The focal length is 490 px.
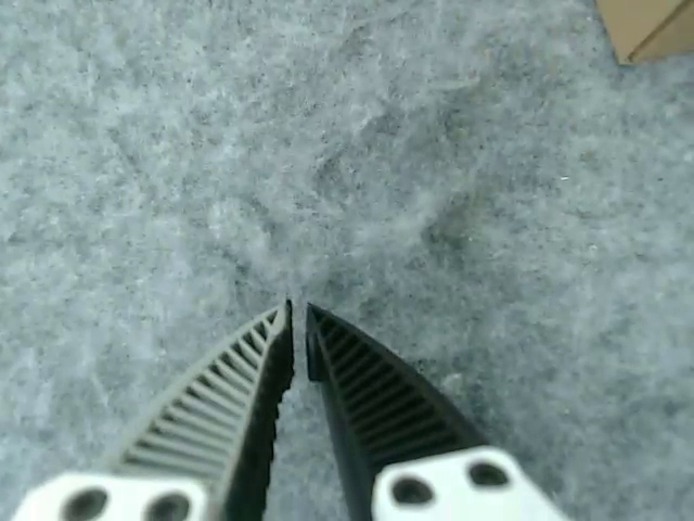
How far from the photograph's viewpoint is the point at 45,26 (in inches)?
6.29

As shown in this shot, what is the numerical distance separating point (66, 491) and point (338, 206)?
9.8 cm

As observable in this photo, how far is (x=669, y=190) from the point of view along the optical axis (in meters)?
0.151

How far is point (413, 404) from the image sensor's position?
0.308 feet

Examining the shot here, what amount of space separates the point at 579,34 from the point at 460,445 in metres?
0.144

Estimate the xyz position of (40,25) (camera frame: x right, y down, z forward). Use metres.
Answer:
(-0.100, -0.078, 0.160)

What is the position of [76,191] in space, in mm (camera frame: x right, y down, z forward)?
(-81, -22, 149)

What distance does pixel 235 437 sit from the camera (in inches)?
3.44

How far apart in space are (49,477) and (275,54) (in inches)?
5.52

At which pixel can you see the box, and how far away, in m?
(654, 27), 0.144 m

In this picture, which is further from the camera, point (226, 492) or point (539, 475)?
point (539, 475)

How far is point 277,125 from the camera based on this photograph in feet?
0.505

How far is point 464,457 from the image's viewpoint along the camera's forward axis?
0.077 meters

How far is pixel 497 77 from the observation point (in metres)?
0.156

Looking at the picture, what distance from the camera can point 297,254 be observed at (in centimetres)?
14.6

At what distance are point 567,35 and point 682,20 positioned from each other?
33mm

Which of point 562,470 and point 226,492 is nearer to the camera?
point 226,492
